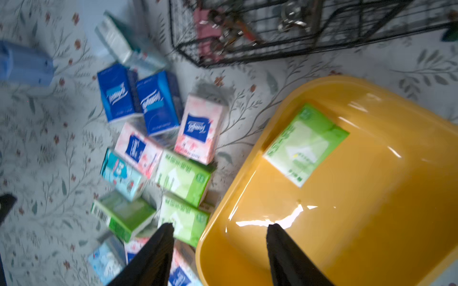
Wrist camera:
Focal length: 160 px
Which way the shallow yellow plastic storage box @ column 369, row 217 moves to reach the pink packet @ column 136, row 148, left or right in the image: left.
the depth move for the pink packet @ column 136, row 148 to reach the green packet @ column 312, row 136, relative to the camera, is closer
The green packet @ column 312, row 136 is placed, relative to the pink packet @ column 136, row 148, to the right in this shot.
